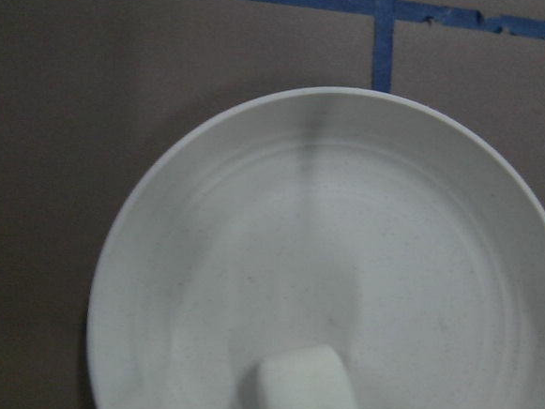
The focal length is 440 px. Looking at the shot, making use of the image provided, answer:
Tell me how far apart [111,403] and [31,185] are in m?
0.10

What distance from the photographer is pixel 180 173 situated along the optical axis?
7.36 inches

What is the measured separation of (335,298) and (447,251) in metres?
0.06

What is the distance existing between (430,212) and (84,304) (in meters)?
0.17

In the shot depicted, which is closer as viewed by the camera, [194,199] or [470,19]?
[194,199]

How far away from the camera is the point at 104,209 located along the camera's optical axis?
20.0 centimetres

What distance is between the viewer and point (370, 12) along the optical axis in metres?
0.22

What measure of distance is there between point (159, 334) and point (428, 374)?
12.5 centimetres

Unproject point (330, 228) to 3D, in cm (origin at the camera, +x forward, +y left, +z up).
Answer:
(20.5, -2.7, -1.1)

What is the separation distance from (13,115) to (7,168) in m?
0.02

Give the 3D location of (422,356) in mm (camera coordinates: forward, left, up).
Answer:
(203, -70, -72)

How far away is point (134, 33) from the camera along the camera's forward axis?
0.21 metres

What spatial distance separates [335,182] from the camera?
206 mm

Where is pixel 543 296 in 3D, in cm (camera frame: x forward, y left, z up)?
(19.5, -12.2, -4.2)

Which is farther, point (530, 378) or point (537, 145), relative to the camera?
point (537, 145)

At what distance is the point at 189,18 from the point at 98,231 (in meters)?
0.11

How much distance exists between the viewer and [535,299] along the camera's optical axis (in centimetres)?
19.7

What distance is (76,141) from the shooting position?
201 mm

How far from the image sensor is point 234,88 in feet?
0.68

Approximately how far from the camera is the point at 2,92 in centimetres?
20.0
